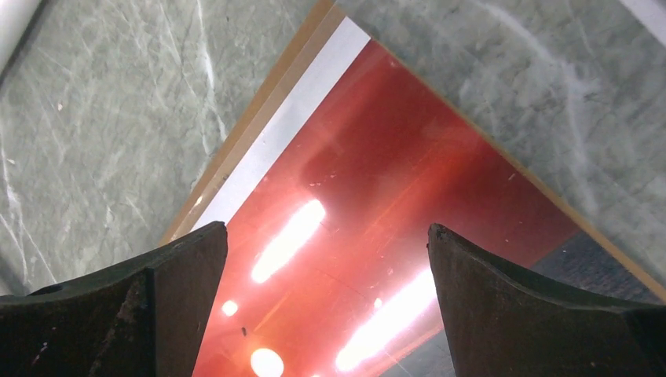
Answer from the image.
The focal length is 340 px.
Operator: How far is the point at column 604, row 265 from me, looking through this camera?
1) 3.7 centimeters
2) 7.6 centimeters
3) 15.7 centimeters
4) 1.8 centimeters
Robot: 3
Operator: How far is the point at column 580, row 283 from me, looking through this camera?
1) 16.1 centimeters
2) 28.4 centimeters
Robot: 1
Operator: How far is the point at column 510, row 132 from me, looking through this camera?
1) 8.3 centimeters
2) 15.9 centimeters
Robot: 2
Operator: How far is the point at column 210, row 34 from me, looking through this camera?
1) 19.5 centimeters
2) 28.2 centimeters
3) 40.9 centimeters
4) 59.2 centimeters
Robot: 1
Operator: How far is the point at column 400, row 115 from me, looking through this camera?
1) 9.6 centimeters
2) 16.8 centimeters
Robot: 2
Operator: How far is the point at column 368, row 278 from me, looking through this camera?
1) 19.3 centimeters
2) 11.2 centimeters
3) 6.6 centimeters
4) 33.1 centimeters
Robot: 1
